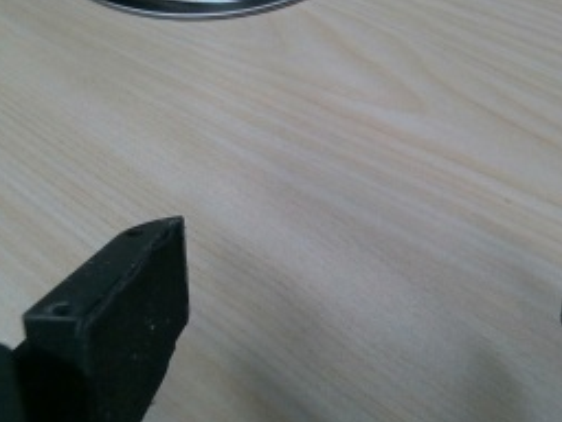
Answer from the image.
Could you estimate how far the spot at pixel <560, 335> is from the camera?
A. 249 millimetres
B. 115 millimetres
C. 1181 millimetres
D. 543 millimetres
B
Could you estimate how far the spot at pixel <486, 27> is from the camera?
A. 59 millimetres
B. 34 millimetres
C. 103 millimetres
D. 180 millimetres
D
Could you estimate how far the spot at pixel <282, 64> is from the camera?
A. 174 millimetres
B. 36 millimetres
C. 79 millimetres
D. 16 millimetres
A
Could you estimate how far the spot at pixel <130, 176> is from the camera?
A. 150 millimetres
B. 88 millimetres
A
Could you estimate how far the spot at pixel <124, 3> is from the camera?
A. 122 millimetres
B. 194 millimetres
B
